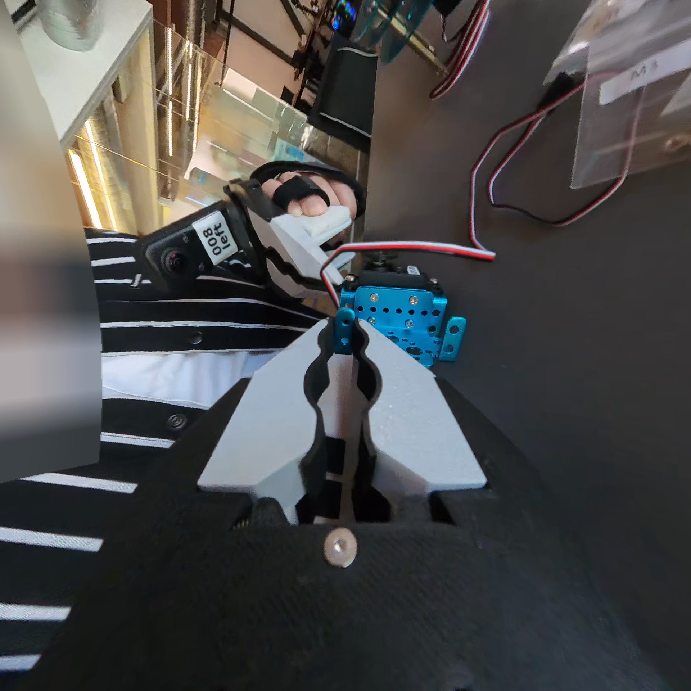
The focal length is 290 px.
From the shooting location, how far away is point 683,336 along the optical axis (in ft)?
0.277

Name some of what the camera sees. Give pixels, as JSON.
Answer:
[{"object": "clear bag", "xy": [632, 97]}]

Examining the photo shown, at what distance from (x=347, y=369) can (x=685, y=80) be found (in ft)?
0.735

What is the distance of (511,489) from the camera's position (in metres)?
0.063

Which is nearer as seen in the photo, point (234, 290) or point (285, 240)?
point (285, 240)

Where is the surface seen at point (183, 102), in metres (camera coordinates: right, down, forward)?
(-2.200, -3.294, 3.934)

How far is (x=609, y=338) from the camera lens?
0.100 meters

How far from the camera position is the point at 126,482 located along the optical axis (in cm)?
18.4

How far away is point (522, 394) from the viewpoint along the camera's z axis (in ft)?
0.397

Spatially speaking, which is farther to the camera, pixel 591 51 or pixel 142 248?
pixel 142 248

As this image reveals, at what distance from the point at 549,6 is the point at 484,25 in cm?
6.7

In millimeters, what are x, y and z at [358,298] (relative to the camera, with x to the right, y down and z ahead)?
(7, -24, 150)

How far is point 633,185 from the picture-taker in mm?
105

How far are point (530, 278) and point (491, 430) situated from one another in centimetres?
8.8

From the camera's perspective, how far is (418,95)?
0.282m

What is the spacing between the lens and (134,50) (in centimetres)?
289.8

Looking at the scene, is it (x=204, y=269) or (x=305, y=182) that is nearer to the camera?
(x=305, y=182)

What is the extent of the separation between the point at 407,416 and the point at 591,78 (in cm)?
17.1
